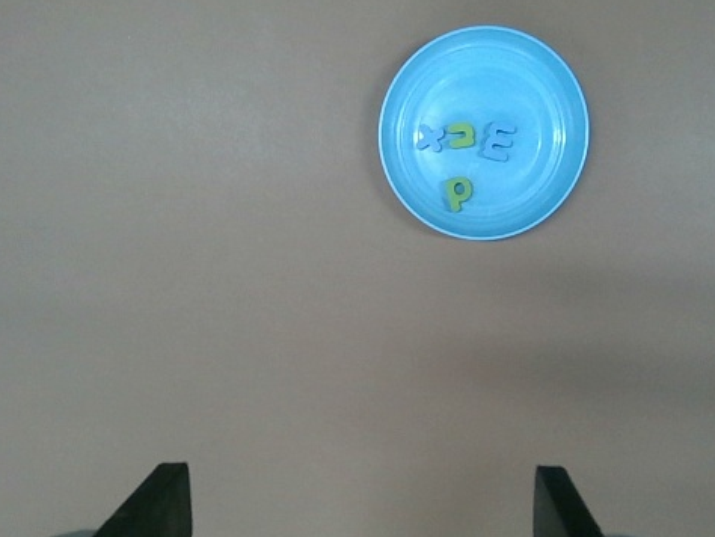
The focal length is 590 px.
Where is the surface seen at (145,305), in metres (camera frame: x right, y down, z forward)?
(-0.223, 0.039, 0.633)

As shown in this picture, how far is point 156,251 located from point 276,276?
12.9 cm

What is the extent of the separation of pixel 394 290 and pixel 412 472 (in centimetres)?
20.2

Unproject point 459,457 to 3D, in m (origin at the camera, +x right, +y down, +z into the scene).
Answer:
(0.110, 0.204, 0.621)

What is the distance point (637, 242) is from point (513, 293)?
134mm

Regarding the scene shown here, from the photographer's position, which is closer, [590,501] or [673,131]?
[673,131]

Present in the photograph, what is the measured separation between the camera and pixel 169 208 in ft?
2.019

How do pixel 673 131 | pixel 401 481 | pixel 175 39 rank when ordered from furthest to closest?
1. pixel 401 481
2. pixel 175 39
3. pixel 673 131

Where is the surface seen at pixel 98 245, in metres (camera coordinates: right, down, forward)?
(-0.269, -0.024, 0.629)

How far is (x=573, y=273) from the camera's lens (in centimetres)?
58.2

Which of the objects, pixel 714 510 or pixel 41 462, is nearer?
pixel 714 510

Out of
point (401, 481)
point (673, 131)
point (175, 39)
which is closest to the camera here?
point (673, 131)

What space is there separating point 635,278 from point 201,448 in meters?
0.497

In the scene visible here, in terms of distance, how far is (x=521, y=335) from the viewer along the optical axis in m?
0.596

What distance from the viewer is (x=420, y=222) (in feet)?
1.939

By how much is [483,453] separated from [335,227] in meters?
0.288

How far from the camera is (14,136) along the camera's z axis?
2.039 ft

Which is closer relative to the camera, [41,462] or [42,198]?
[42,198]

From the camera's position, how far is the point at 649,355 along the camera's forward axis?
0.586m

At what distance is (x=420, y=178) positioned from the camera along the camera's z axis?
1.898 feet

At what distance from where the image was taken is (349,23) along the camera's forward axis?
572 millimetres

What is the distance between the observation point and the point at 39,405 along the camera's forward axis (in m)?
0.661

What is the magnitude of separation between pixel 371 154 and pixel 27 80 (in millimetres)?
355
